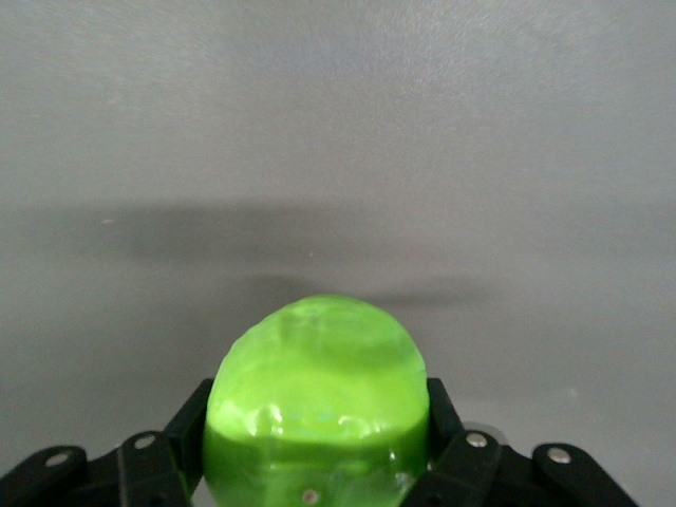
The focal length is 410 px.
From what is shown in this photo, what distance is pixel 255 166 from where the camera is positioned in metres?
0.208

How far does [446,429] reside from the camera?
118 millimetres

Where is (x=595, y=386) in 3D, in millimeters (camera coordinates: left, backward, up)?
(-152, -243, -79)

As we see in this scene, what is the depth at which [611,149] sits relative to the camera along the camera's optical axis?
0.666 ft

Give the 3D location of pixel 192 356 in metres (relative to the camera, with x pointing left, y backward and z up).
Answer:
(0.088, -0.241, -0.060)

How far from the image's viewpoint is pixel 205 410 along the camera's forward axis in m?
0.132

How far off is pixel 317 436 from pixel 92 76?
198mm

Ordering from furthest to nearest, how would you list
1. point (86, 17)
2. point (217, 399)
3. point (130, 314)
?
point (130, 314)
point (86, 17)
point (217, 399)

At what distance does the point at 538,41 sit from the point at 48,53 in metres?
0.233

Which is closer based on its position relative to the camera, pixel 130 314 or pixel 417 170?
pixel 417 170

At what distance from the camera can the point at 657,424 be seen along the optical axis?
0.820ft

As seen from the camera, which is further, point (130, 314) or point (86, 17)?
point (130, 314)

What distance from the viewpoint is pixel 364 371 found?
12.4 centimetres

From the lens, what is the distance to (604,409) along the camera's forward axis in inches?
9.74

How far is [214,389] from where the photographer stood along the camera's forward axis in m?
0.126

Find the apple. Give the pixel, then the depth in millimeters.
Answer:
(317, 396), 117 millimeters

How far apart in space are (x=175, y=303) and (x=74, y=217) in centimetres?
7.0

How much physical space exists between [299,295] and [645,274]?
0.191 meters
